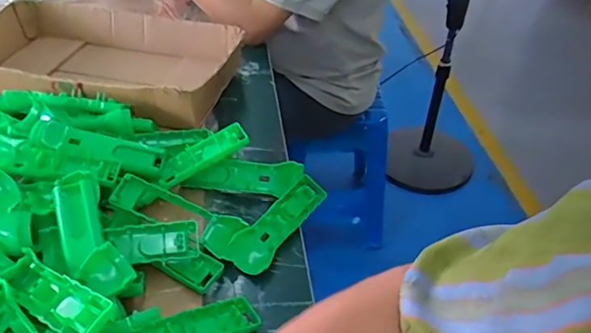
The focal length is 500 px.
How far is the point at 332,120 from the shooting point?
1.26 meters

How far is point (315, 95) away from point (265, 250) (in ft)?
2.13

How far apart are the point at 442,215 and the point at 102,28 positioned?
1.23 meters

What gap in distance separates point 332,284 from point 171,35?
920mm

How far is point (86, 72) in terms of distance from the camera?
909 millimetres

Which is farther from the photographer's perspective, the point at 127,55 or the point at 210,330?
the point at 127,55

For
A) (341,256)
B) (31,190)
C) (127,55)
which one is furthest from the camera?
(341,256)

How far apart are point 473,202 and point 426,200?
173 millimetres

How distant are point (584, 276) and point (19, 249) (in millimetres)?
507

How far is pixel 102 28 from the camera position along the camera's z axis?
0.93 metres

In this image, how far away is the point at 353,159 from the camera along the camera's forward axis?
175.9 cm

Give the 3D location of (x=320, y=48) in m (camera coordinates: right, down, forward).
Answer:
(0.056, -0.260, 1.106)

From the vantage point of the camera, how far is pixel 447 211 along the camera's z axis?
1730 millimetres

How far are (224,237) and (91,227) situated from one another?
151 mm

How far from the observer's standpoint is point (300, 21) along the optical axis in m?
1.03

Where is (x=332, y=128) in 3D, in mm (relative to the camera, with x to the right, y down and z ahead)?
(96, -98, 1304)

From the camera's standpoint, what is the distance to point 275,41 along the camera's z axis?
3.658 feet

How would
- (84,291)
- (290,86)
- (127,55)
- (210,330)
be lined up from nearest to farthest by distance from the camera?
(84,291) → (210,330) → (127,55) → (290,86)

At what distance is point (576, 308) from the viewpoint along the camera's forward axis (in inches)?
9.15

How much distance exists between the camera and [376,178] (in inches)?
59.67

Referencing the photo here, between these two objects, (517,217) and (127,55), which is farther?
(517,217)

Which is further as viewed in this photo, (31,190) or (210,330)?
(31,190)

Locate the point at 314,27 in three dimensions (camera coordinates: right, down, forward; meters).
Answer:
(0.039, -0.290, 1.040)
